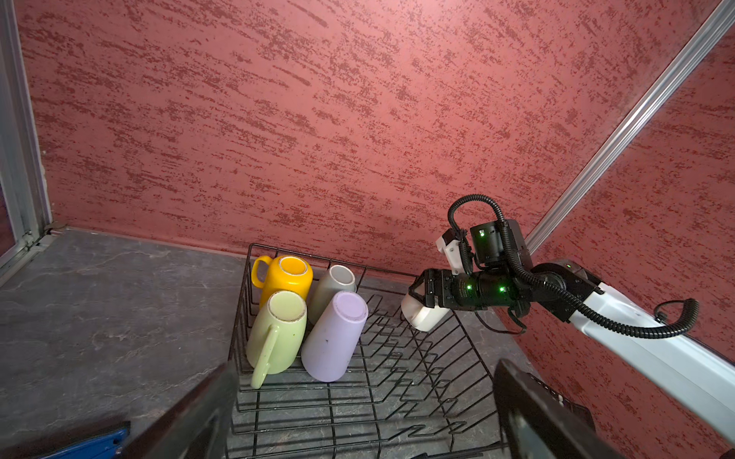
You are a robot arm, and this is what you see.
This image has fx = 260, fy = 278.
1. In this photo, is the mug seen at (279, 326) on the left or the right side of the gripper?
left
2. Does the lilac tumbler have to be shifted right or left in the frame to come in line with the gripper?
right
